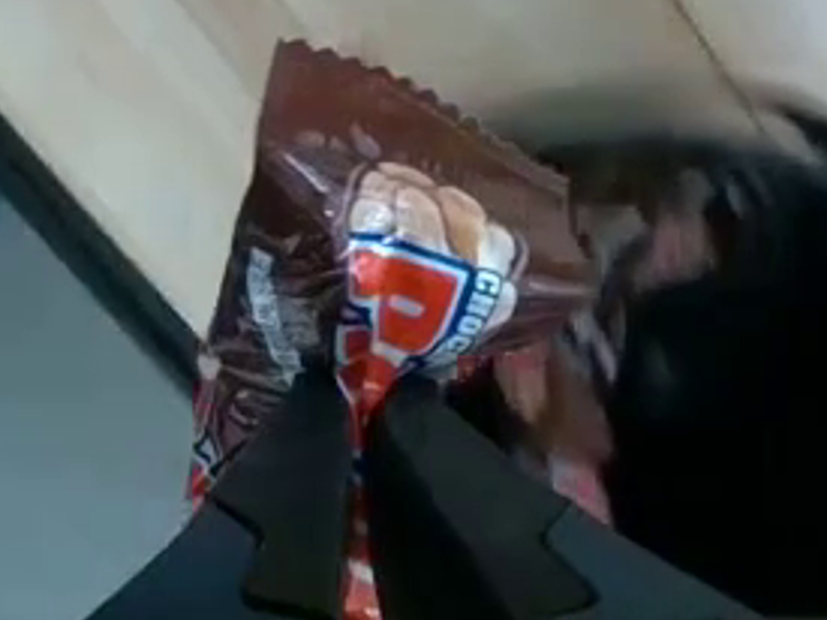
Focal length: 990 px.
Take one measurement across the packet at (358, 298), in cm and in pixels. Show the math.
True size: about 3.6 cm
Endpoints: (227, 267), (537, 340)
Size in pixels = sqrt((537 - 227)^2 + (340 - 267)^2) = 318 px
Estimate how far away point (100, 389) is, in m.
1.36
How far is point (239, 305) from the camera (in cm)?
11.4
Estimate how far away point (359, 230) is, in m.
0.10
